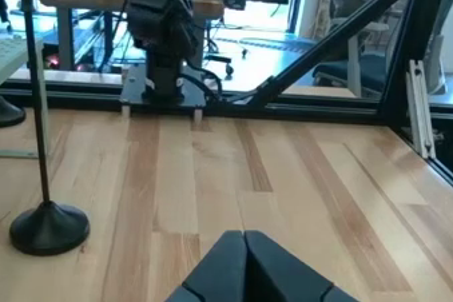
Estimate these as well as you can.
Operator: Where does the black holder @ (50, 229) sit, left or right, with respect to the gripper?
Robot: Left
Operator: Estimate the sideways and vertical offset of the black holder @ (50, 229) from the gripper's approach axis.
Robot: Left 15.0 centimeters, then down 11.9 centimeters
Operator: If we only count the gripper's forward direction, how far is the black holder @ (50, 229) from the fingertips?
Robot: 25.0 centimeters
